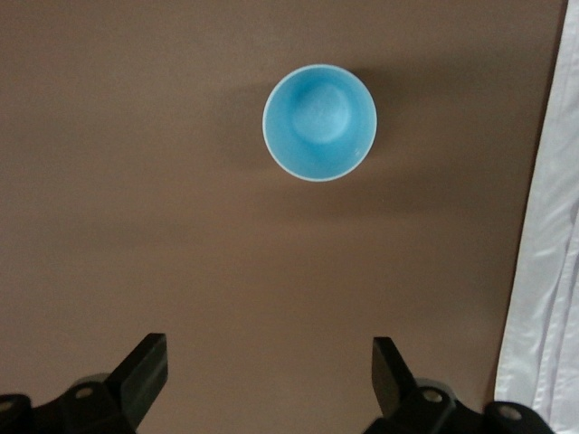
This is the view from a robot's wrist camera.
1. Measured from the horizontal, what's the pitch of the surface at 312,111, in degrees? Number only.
4
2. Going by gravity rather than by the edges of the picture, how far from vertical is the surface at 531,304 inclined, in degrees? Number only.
89
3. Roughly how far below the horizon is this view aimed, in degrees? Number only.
68
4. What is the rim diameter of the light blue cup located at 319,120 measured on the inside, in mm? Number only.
73
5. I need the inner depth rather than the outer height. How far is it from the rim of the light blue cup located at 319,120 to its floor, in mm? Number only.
79
